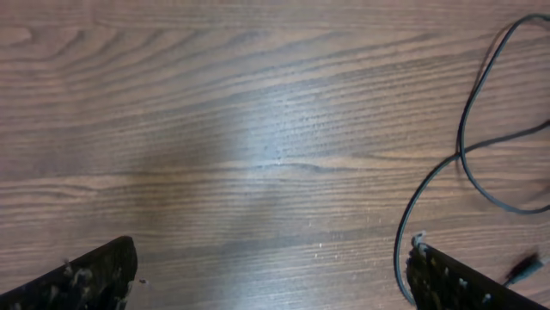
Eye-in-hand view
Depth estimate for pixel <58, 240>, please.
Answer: 0.229 m.
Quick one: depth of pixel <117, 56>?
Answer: 0.237 m.
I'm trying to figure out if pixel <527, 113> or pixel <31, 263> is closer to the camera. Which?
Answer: Pixel <31, 263>.
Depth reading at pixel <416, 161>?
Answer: 0.284 m.
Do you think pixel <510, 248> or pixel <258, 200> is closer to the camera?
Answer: Pixel <258, 200>.
